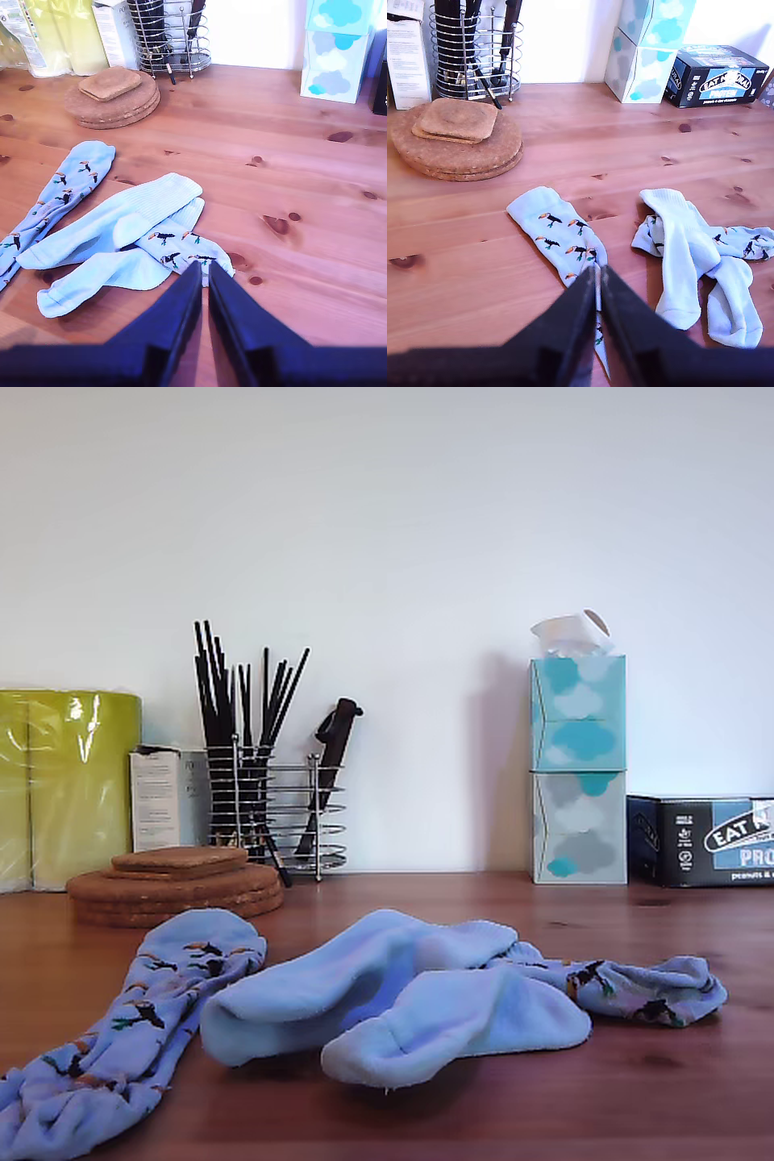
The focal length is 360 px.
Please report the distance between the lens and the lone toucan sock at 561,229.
About 46.4 cm.

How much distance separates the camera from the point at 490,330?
About 35.3 cm.

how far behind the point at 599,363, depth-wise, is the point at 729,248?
About 11.9 cm.

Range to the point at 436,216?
About 45.7 cm.

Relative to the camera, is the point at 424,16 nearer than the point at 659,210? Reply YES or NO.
NO.

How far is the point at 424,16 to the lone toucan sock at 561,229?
About 42.8 cm.

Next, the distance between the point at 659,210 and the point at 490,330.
About 25.7 cm.

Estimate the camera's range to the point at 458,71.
About 63.3 cm.

